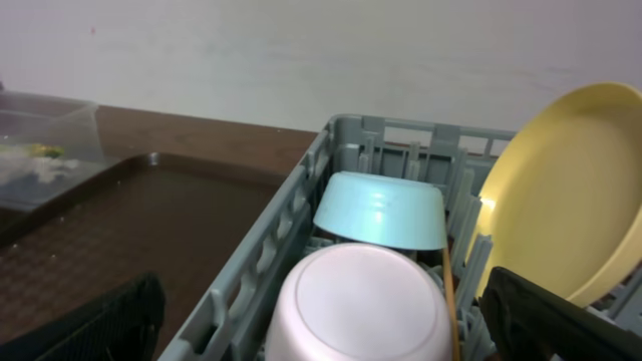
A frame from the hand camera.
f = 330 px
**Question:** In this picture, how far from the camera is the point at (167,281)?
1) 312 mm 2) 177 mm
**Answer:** 1) 312 mm

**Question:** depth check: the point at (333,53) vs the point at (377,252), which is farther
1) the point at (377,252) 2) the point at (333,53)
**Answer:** 2) the point at (333,53)

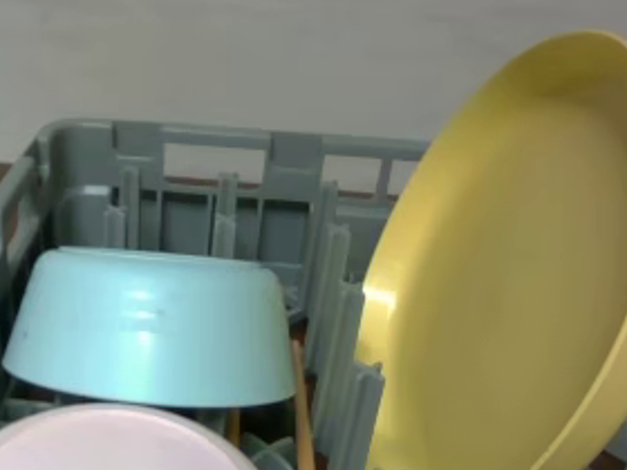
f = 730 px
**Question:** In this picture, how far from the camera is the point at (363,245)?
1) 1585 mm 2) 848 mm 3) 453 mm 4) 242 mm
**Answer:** 3) 453 mm

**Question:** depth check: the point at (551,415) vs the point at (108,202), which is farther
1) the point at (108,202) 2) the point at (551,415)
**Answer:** 1) the point at (108,202)

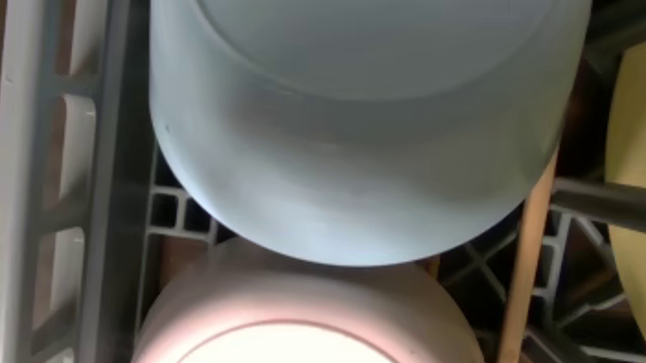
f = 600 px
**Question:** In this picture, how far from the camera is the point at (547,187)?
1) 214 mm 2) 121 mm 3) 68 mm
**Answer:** 1) 214 mm

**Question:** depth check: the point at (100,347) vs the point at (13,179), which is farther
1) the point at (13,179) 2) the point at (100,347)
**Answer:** 2) the point at (100,347)

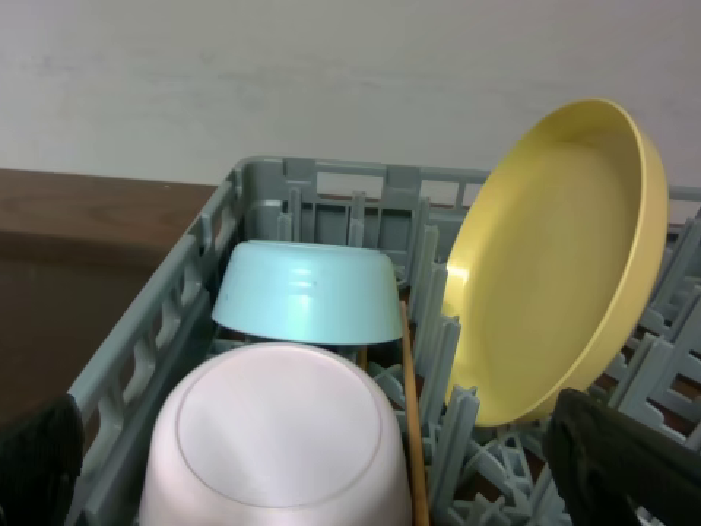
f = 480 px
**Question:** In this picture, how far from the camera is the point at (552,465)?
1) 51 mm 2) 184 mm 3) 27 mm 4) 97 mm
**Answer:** 4) 97 mm

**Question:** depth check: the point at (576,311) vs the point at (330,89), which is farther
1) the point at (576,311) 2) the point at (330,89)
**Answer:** 2) the point at (330,89)

